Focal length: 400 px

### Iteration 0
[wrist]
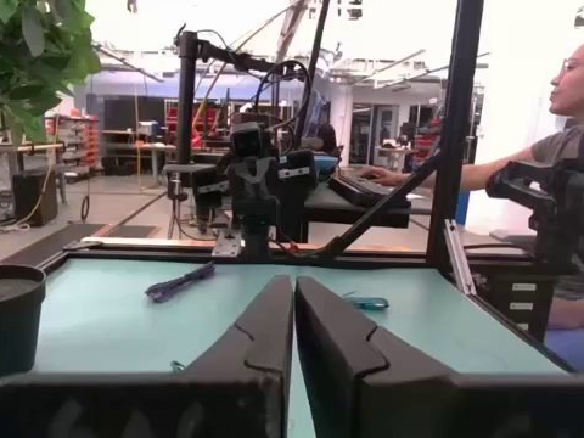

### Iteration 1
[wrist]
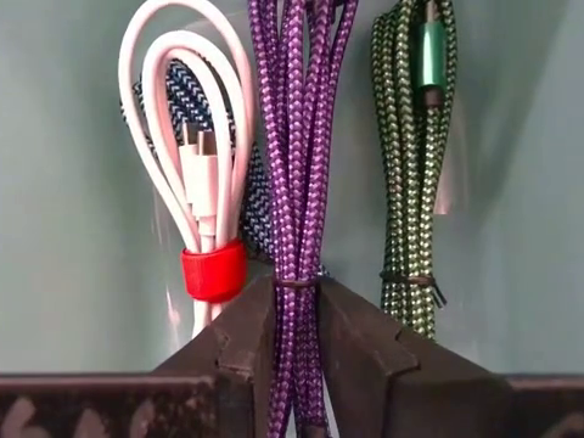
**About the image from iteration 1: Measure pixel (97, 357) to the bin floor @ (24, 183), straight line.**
About 0.06 metres

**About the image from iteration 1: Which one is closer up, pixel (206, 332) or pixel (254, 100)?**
Pixel (206, 332)

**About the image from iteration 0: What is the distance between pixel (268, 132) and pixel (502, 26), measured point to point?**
About 3.78 metres

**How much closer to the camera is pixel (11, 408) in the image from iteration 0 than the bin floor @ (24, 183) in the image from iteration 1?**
0.07 metres

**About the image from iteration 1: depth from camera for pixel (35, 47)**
About 0.11 metres

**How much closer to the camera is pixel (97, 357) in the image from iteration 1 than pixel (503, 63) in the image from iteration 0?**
3.47 metres

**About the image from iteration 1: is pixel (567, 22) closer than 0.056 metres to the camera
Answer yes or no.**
No

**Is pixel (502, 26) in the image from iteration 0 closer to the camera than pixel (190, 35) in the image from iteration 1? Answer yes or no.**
No

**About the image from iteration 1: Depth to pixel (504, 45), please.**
About 0.11 metres

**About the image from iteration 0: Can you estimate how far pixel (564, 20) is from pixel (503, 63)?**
About 0.48 metres

